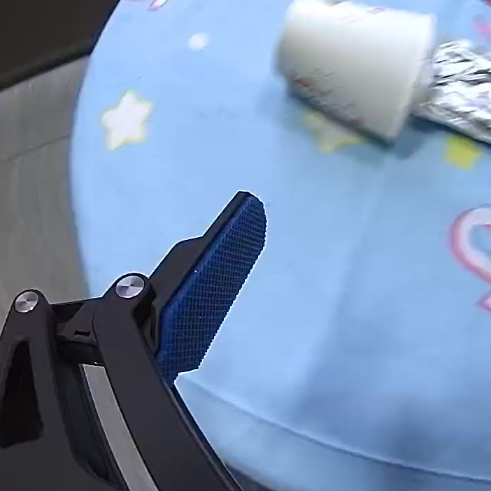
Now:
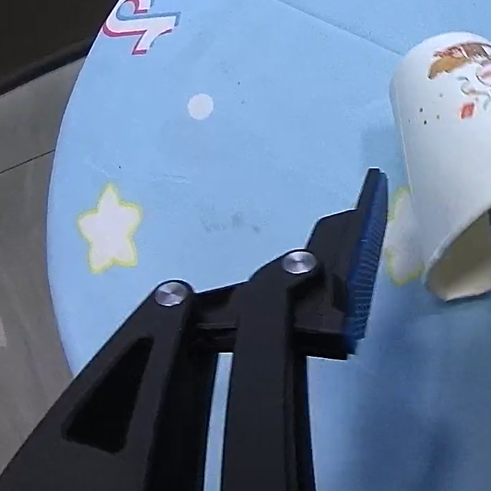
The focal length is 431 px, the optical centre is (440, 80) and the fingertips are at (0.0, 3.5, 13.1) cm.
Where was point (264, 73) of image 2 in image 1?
[242, 22]
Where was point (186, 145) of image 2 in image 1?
[185, 65]
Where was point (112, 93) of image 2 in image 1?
[134, 34]
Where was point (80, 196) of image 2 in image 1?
[105, 100]
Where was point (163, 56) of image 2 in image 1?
[172, 11]
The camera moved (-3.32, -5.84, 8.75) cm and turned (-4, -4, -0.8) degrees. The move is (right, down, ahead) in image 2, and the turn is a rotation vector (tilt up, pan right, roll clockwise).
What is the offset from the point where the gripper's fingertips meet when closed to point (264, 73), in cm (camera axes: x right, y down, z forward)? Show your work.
Match in image 1: (242, 22)
Lens distortion: too large to triangulate
Depth ≈ 19.3 cm
Right of the camera ≈ -8.4 cm
Down from the camera ≈ -0.3 cm
From the fingertips = (right, down, depth) − fingertips = (-8.4, -0.3, 19.3) − (0.0, 3.5, 13.1) = (-8.4, -3.8, 6.2) cm
If I closed now, would that point be between the fingertips? no
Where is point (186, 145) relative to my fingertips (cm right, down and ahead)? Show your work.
Match in image 1: (185, 65)
Lens distortion: too large to triangulate
Depth ≈ 16.7 cm
Right of the camera ≈ -11.4 cm
Down from the camera ≈ 2.9 cm
From the fingertips = (right, down, depth) − fingertips = (-11.4, 2.9, 16.7) − (0.0, 3.5, 13.1) = (-11.4, -0.6, 3.6) cm
If I closed now, would that point be between the fingertips? no
